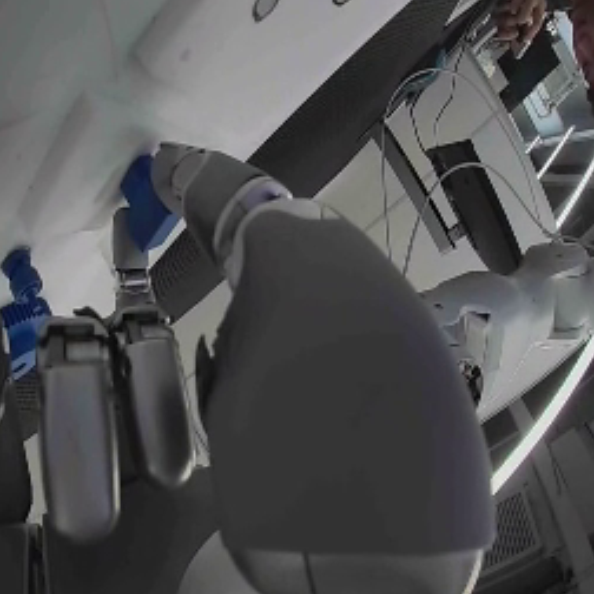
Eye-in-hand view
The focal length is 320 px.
1. For point (142, 90) and point (465, 201), which is farther from the camera? Reply in plain English.
Farther: point (465, 201)
2. Point (29, 187) further away than point (288, 12)? (yes/no)
No.
3. Point (48, 135) — depth? Reply in plain English.
About 2.8 inches from the camera.
4. how about point (418, 45), is it farther than 8 inches from the camera
(yes/no)
Yes.
5. Estimate how far point (288, 12) lies from point (48, 135) in the physical scene. Reply in plain English.
They're about 3.9 inches apart.
